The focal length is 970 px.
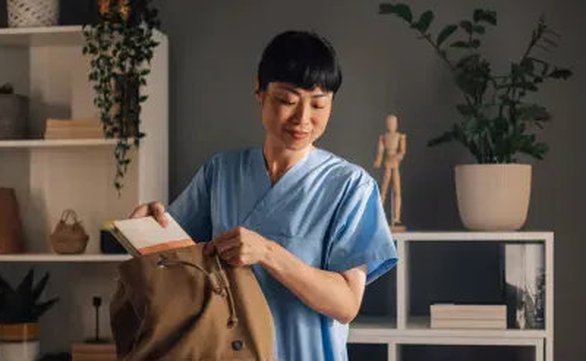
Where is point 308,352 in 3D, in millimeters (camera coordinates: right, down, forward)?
(30, 329, 1845)

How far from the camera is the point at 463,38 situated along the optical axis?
3393mm

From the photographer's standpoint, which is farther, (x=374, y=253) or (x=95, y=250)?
(x=95, y=250)

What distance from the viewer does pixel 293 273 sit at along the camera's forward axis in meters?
1.73

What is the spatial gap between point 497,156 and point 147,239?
5.65 ft

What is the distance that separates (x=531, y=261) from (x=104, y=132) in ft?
4.79

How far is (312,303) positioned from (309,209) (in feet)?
0.79

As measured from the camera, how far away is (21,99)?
11.2 ft

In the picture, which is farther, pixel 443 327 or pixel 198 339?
pixel 443 327

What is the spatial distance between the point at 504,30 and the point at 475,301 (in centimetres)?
96

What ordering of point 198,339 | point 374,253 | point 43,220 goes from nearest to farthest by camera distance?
point 198,339
point 374,253
point 43,220

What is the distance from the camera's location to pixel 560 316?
3.37m

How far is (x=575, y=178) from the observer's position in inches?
132

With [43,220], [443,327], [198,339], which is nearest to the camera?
[198,339]

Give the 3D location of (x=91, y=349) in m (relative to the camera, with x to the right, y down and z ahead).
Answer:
(-0.69, 0.58, 3.31)

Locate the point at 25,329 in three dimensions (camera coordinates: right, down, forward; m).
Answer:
(-0.92, 0.51, 3.35)

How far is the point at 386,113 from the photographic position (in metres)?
3.44

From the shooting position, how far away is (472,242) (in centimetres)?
340

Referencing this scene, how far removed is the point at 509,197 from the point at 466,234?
0.18 meters

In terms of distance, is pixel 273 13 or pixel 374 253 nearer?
pixel 374 253

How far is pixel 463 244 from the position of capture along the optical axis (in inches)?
134

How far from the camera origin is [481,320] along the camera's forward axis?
3.03 m

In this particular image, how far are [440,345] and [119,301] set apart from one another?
202 centimetres
